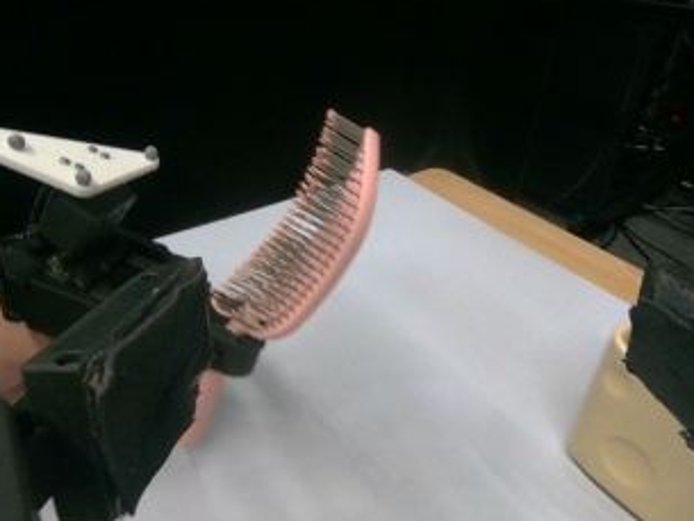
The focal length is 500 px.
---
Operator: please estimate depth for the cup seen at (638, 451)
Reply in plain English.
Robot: Maybe 271 mm.
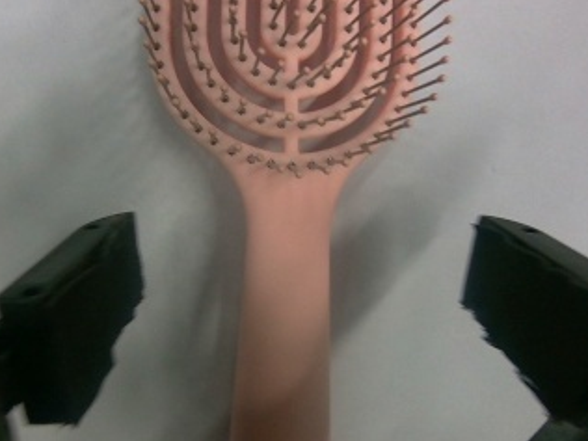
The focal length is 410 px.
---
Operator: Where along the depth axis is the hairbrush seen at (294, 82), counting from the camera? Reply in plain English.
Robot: About 99 mm.
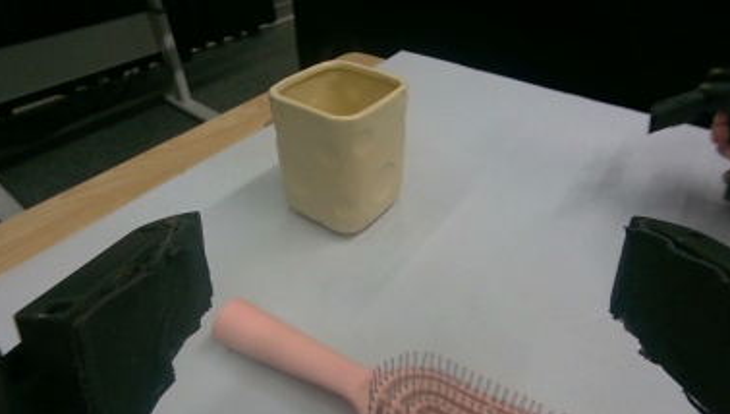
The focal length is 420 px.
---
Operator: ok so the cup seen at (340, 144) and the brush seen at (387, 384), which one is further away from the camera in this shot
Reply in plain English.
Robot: That's the cup.
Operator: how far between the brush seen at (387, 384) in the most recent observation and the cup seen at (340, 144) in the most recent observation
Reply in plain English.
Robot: approx 152 mm
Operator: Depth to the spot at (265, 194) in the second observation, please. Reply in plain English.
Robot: Roughly 97 mm from the viewpoint.
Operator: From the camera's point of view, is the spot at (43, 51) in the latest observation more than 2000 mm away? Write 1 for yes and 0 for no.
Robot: 0
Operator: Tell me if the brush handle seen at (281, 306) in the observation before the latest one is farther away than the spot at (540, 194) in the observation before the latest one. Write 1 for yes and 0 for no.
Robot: 0
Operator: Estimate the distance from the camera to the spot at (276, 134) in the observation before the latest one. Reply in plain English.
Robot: I'd estimate 98 mm.
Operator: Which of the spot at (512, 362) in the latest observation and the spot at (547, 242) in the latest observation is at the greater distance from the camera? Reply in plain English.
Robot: That's the spot at (547, 242) in the latest observation.
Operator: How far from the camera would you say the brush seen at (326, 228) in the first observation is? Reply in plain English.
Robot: The brush seen at (326, 228) in the first observation sits about 222 mm away.
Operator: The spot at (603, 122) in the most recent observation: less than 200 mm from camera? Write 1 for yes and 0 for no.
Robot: 0
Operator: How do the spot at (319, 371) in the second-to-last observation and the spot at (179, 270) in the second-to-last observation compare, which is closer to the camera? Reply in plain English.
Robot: I'd say the spot at (319, 371) in the second-to-last observation.
